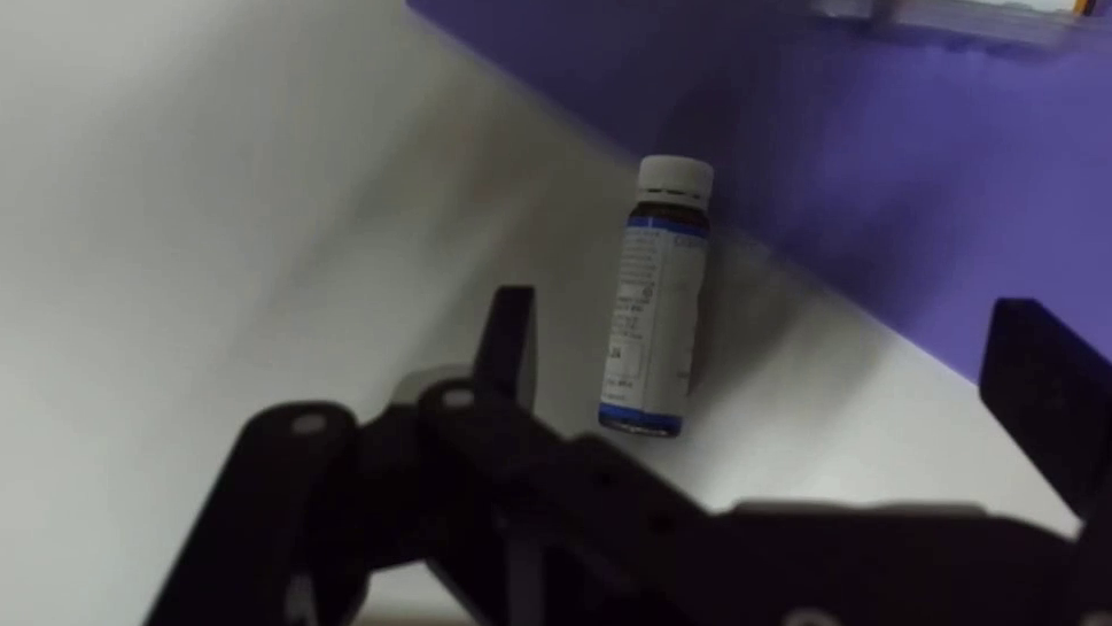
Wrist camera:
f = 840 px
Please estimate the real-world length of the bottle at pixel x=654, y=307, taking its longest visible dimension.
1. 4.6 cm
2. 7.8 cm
2
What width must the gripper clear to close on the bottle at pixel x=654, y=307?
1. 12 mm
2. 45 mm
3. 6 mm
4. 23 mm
4
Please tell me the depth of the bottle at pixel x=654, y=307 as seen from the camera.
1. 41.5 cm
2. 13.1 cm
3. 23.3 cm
3
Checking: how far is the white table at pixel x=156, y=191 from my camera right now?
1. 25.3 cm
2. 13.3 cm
1
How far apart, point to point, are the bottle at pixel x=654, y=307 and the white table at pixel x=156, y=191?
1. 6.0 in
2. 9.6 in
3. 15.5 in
1
